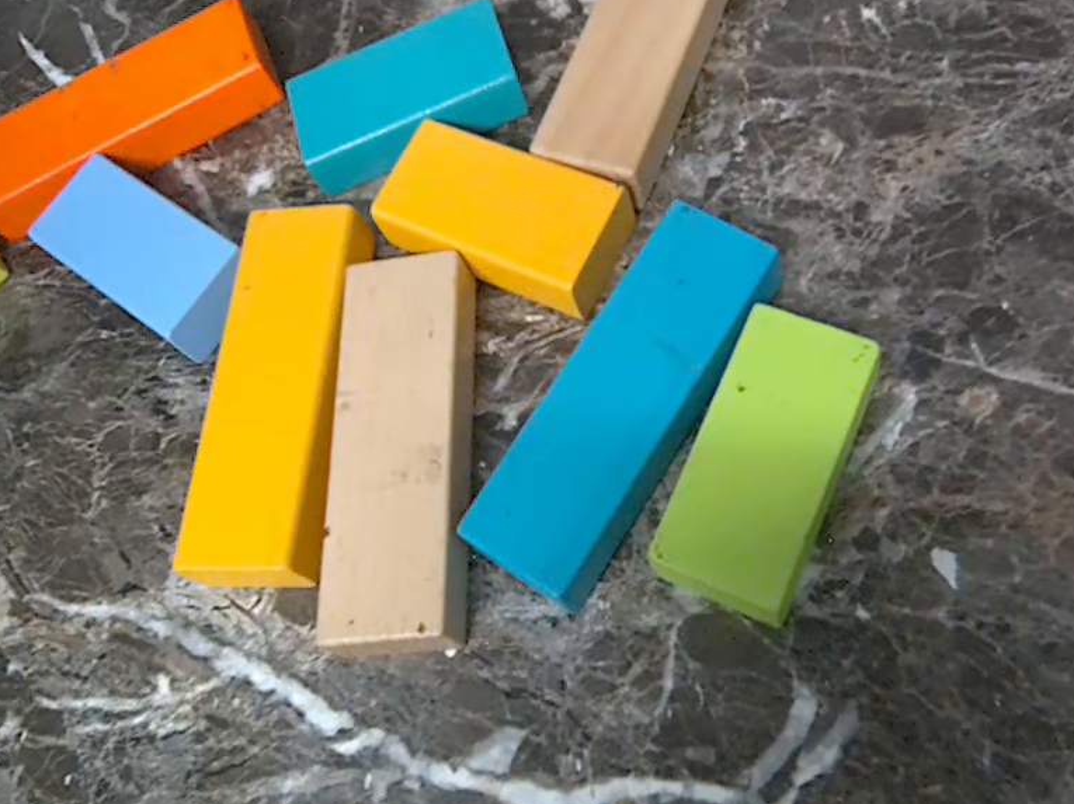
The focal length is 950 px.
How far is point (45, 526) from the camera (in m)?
0.24
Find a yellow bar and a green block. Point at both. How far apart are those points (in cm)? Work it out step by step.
Yellow bar: at (252, 514), depth ≈ 21.7 cm
Green block: at (757, 484), depth ≈ 19.9 cm
Gap in the image plane ≈ 11.4 cm
Depth gap = 21.7 − 19.9 = 1.8 cm
Total distance = √(gap in the image plane² + depth gap²) = √(11.4² + 1.8²) = 11.5 cm
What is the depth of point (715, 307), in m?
0.21
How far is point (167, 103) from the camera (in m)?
0.27
